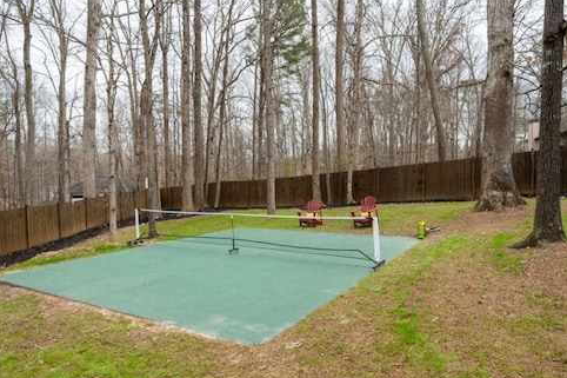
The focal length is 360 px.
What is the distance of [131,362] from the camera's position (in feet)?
10.9

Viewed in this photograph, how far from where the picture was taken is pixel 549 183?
492cm

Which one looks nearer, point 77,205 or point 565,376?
point 565,376

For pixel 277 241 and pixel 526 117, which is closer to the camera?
pixel 277 241

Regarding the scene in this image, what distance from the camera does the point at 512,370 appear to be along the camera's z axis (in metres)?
2.64

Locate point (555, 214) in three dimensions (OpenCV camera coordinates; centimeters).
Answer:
(384, 36, 495)

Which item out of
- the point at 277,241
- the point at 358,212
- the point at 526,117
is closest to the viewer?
the point at 277,241

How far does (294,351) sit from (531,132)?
29.6m

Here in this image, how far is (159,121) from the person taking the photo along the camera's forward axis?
104ft

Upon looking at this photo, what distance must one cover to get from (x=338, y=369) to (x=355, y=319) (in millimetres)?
936

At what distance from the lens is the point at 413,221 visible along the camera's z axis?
9416 mm

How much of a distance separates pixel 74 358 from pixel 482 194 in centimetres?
833

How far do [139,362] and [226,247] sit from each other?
5.15m

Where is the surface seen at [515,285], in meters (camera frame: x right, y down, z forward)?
(2.67, 1.11, 4.07)

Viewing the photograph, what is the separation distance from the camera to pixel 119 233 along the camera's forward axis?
12880mm

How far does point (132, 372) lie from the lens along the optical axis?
3.16 metres

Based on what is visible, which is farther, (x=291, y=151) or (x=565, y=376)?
(x=291, y=151)

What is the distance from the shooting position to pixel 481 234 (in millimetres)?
6410

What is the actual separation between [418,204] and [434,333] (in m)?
10.9

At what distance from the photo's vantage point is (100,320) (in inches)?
172

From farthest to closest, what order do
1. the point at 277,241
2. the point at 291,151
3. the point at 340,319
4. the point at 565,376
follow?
the point at 291,151 → the point at 277,241 → the point at 340,319 → the point at 565,376

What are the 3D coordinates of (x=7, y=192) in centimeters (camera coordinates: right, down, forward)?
(-2078, 26, 2844)

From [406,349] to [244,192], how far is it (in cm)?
1764
